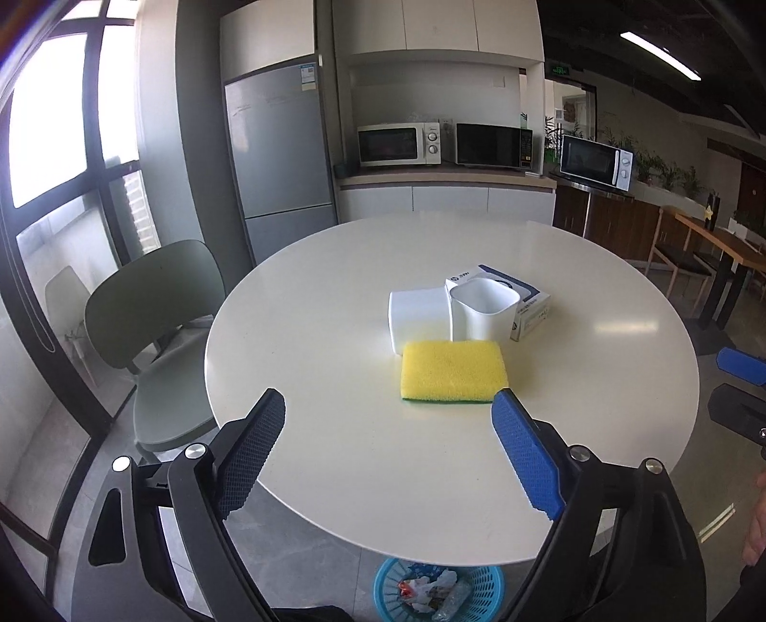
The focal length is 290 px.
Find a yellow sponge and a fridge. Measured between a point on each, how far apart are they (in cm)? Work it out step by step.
Yellow sponge: pixel (437, 370), depth ≈ 24.6 cm
Fridge: pixel (283, 173), depth ≈ 127.7 cm
Difference across the image ≈ 93.9 cm
Depth difference = 127.7 − 24.6 = 103.1 cm
Straight-line distance = √(difference across the image² + depth difference²) = √(93.9² + 103.1²) = 139.5 cm
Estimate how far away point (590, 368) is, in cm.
25.8
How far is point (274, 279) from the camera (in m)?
0.48
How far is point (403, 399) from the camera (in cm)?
25.6
